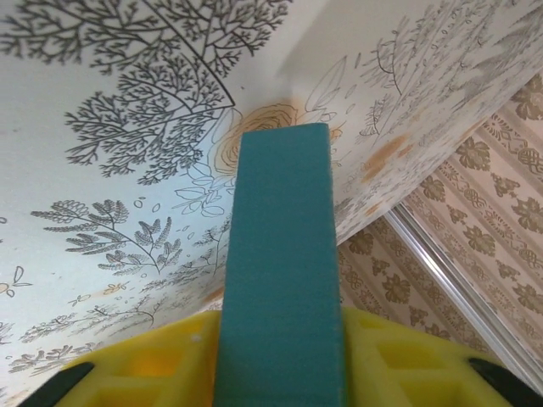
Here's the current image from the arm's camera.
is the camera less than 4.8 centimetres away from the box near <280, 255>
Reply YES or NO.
NO
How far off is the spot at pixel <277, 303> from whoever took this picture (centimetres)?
about 7.9 centimetres
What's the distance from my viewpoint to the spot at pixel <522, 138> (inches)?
about 18.4 inches
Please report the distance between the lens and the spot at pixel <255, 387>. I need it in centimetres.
about 7.2 centimetres
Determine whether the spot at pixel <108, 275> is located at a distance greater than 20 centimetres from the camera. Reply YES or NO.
NO
